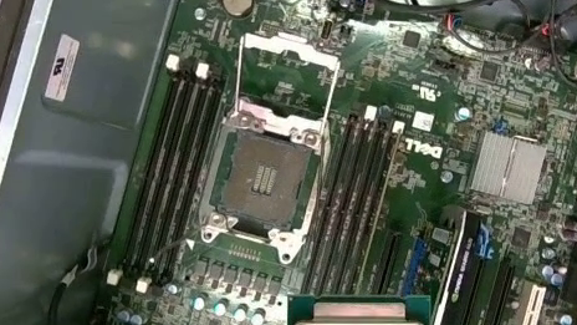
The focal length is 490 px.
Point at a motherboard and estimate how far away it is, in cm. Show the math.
Position in the image: (332, 150)
Edge pixels: (136, 160), (575, 270)
Size in the image = √((575 − 136)² + (270 − 160)²) = 453 px
Real size ≈ 31.1 cm
Distance = focal length × real size ÷ size in the image = 490 × 31.1 ÷ 453 = 33.6 cm
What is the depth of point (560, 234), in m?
0.342
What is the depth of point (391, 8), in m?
0.331
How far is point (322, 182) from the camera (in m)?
0.339
